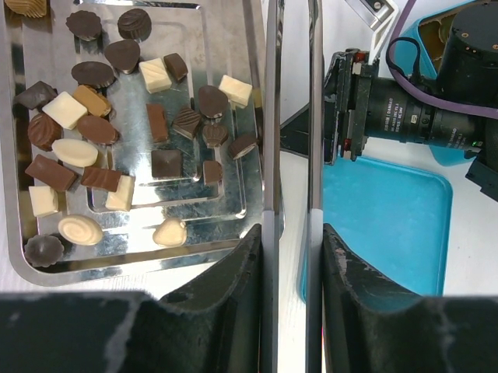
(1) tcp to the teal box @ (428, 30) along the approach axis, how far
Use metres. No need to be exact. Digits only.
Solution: 0.32
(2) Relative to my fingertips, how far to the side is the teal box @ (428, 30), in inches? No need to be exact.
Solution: 6 right
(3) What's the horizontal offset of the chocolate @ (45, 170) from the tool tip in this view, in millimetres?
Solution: 230 left
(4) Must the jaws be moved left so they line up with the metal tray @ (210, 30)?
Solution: Yes.
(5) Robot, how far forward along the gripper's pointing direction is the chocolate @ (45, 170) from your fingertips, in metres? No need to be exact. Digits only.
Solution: 0.13
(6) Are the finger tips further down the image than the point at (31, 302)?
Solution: No.
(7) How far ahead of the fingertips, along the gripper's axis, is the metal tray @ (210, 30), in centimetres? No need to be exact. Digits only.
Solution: 30
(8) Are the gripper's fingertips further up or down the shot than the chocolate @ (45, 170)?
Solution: Down.
